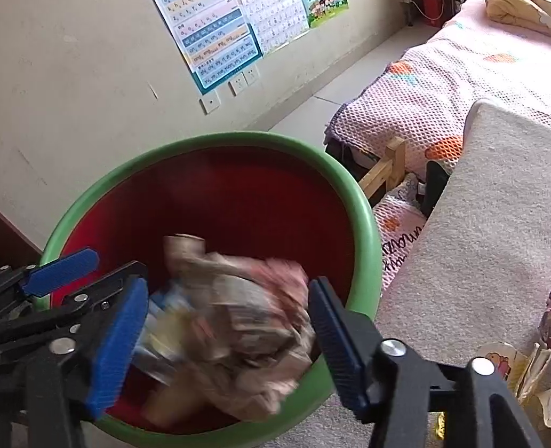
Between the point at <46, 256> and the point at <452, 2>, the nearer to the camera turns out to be the point at <46, 256>.
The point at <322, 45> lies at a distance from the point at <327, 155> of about 1.827 m.
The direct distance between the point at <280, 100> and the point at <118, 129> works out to 0.894 m.
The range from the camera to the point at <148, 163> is 0.268 m.
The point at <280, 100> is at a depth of 1.709 m.
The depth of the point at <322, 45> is 1.721 m.
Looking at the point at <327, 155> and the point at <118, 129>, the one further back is the point at <118, 129>.
